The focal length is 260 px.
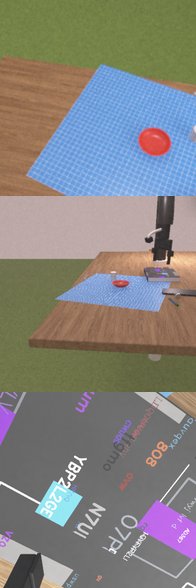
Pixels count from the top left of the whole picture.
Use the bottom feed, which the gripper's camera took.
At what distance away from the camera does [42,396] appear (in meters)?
0.155

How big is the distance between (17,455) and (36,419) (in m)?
0.026

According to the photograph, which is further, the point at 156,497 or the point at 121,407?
the point at 156,497

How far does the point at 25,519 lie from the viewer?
0.612 feet

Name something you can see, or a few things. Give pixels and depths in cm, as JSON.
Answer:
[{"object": "book", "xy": [108, 490], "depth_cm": 17.5}]

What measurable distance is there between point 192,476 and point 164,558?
0.066m

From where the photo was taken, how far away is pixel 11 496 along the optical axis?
18.0cm

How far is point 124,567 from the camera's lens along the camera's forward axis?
0.199m

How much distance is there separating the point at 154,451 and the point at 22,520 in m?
0.101

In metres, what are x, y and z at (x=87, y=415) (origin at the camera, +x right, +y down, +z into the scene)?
(-0.006, -0.044, 0.157)

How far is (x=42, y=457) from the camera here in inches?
6.65

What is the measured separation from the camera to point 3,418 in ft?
0.528

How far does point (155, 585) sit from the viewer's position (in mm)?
204

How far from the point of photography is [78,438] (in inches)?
6.42

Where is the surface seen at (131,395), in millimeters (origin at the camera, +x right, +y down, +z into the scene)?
(19, -55, 152)
